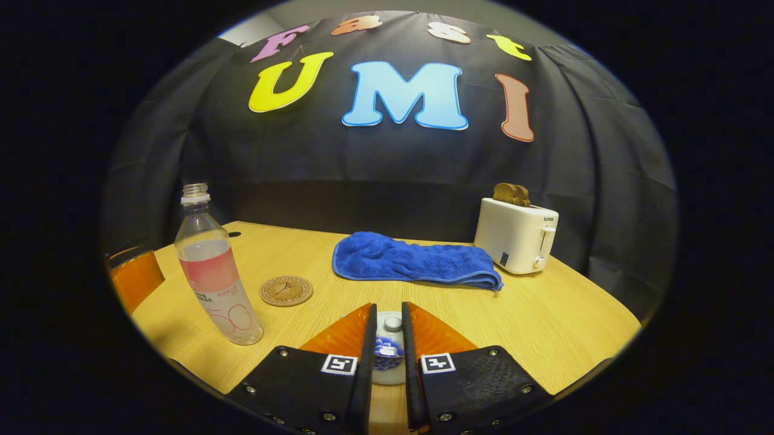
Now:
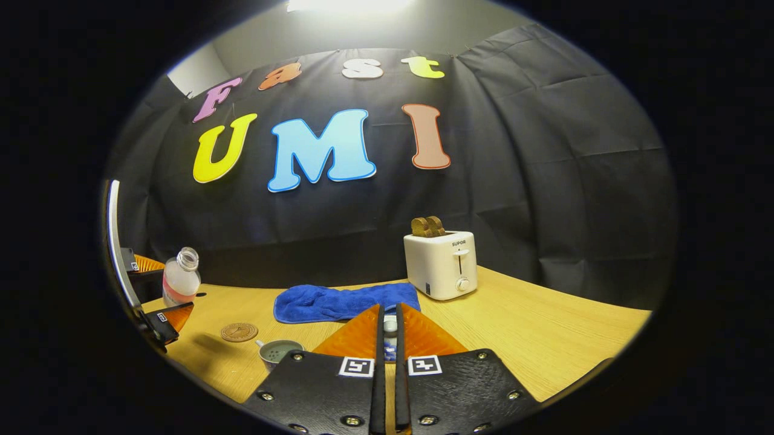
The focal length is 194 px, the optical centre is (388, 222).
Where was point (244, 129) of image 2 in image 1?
[317, 64]
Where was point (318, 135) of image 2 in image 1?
[406, 79]
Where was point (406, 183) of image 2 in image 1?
[490, 147]
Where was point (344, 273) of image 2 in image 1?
[410, 226]
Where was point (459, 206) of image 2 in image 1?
[533, 183]
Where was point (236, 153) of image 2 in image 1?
[306, 85]
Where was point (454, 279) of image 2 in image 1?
[534, 254]
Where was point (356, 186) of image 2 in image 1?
[443, 136]
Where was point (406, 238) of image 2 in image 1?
[486, 201]
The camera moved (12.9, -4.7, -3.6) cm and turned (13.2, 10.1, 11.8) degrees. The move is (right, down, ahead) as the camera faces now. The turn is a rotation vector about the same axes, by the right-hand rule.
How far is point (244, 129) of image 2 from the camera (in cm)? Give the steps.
In image 1: (317, 64)
Lens distortion: too large to triangulate
Estimated depth ≈ 55.1 cm
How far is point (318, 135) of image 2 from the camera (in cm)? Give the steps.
In image 1: (406, 79)
Lens distortion: too large to triangulate
Estimated depth ≈ 63.3 cm
